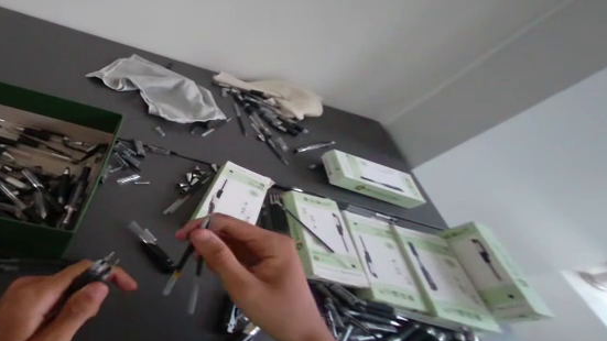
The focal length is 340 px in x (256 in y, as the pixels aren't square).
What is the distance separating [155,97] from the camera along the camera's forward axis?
56.5 cm

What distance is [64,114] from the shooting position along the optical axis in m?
0.34

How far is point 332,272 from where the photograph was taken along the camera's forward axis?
1.527 ft

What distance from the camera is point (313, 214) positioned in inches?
20.87

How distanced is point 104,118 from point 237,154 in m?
0.25

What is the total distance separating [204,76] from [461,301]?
25.10 inches

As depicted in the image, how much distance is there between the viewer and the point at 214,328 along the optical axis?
0.34 m

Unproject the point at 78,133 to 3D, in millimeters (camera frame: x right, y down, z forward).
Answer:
(-294, -68, 404)

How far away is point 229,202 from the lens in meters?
0.45

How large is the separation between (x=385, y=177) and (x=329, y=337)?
454mm

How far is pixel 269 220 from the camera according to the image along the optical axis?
0.51 metres

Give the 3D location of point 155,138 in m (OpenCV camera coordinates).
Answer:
(-0.211, -0.065, 0.492)

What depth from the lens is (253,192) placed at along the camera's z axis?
0.49 meters

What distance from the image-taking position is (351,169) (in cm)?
65.6

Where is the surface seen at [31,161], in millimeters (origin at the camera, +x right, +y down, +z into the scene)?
(-311, -12, 329)
